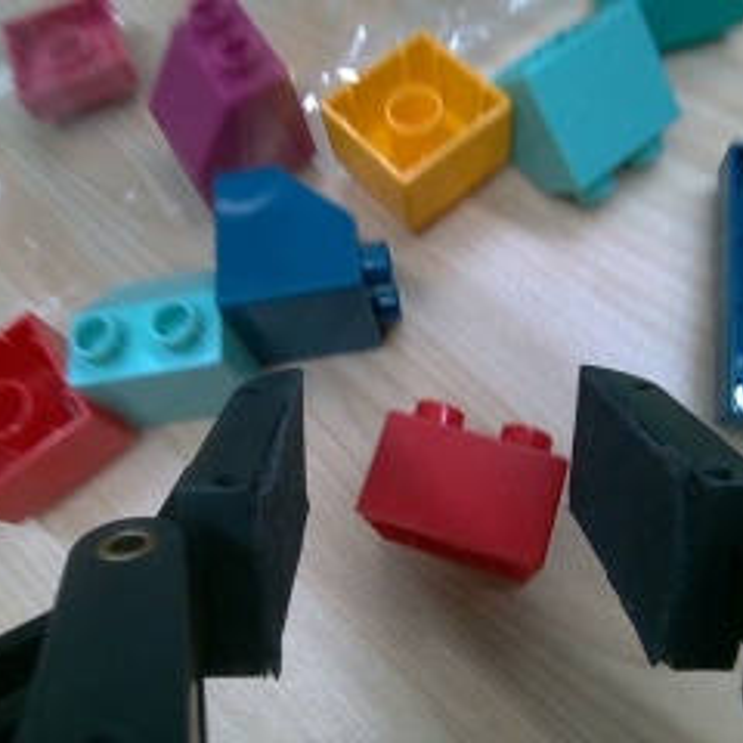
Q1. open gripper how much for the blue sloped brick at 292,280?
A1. 3.3cm

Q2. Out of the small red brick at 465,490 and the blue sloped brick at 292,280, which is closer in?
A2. The small red brick

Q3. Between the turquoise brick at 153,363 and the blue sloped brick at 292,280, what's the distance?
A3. 3.2cm

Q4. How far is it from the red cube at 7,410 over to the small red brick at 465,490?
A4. 10.0cm

